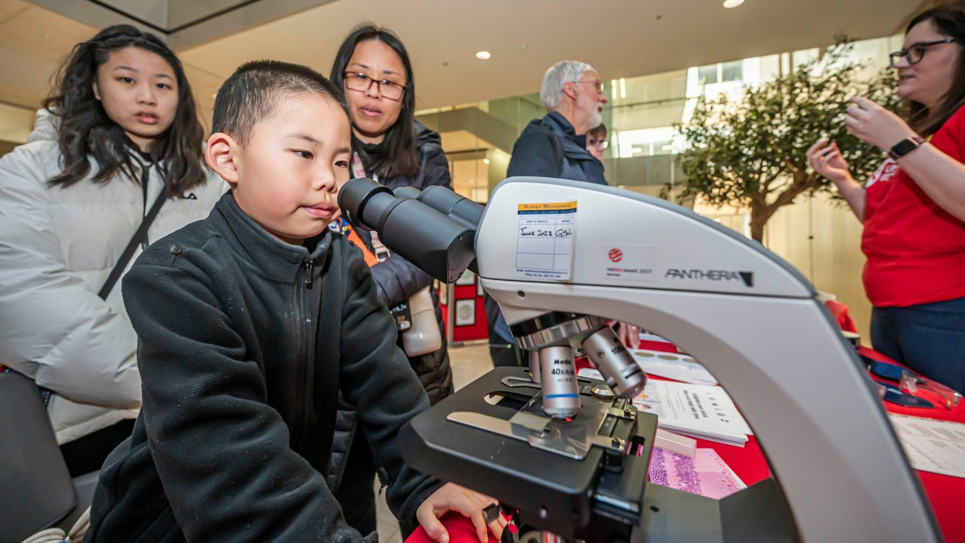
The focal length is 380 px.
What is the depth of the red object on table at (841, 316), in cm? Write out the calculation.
Edge pixels: (832, 299), (853, 332)
Real span ≈ 12.9 cm
Apparent span = √((853 - 832)² + (332 - 299)²) = 39 px
Distance = focal length · real span / apparent span = 380 · 12.9 / 39 = 125.7 cm
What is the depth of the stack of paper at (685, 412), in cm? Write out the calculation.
Edge pixels: (633, 401), (748, 426)
Real span ≈ 23.6 cm
Apparent span = √((748 - 633)² + (426 - 401)²) = 118 px
Distance = focal length · real span / apparent span = 380 · 23.6 / 118 = 76.0 cm
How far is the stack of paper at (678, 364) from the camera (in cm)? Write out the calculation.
Edge pixels: (628, 349), (717, 383)
Real span ≈ 26.9 cm
Apparent span = √((717 - 628)² + (383 - 349)²) = 95 px
Distance = focal length · real span / apparent span = 380 · 26.9 / 95 = 107.6 cm
